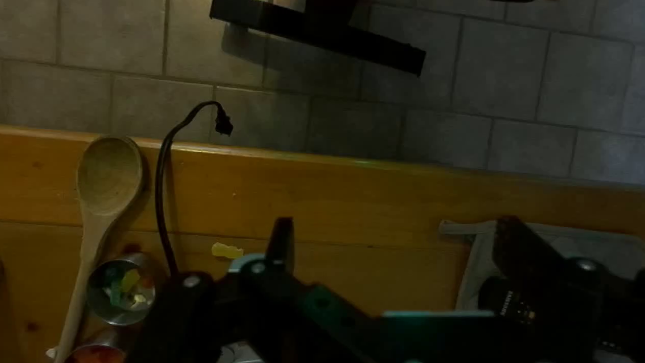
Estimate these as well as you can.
How far is the wooden spoon seen at (110, 177) from where the picture was taken? ~34.1 centimeters.
Can you tell how far point (275, 202) is from the camera? ~36.1 centimeters.
How far is the small metal cup seen at (117, 319) from where the picture was taken? ~34.0 centimeters.
Please verify whether the lens is less than 20 centimeters from point (134, 318). No.
Roughly how much farther back than point (112, 231) is point (596, 71)? ~85.7 centimeters.
Determine the distance from the wooden spoon seen at (110, 177) to the small metal cup seen at (117, 319). ~12.9 centimeters.
